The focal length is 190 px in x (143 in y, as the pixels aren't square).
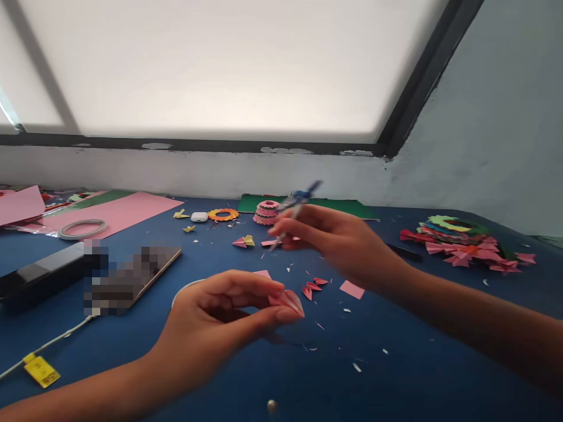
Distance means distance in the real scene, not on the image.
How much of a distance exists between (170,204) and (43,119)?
516 millimetres

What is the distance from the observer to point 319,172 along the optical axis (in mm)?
640

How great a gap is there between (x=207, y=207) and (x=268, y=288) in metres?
0.463

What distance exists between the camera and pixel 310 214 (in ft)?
0.671

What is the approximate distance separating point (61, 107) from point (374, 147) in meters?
0.917

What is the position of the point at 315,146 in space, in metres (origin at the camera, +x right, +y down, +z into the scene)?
(0.092, -0.247, 0.589)

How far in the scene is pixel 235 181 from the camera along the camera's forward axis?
628 mm

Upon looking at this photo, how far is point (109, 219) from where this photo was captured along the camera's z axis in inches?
15.77

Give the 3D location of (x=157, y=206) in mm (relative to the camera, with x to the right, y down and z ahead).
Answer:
(-375, -21, 512)

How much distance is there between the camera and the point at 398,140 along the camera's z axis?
2.019 ft

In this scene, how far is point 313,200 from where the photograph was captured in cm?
69.2

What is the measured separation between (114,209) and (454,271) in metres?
0.796

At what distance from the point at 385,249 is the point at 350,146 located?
20.97 inches

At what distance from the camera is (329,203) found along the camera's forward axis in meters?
0.698

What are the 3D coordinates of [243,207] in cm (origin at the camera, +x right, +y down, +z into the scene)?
(-11.7, -1.3, 56.5)

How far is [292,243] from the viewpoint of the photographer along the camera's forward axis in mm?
201

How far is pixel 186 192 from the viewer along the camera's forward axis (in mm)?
627

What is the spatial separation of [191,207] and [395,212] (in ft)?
2.092
